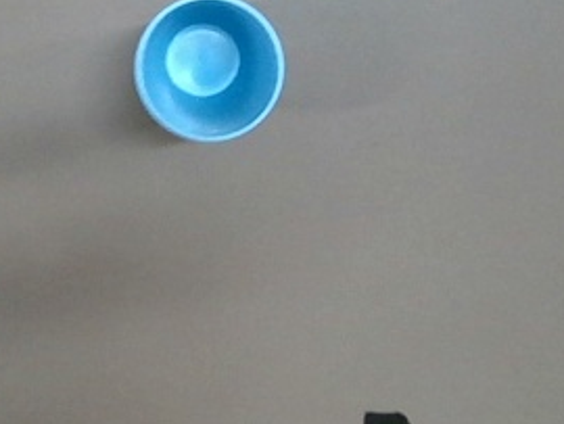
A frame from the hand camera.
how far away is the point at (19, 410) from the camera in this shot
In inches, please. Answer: 22.2
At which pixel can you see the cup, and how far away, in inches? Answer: (212, 67), 20.6 inches
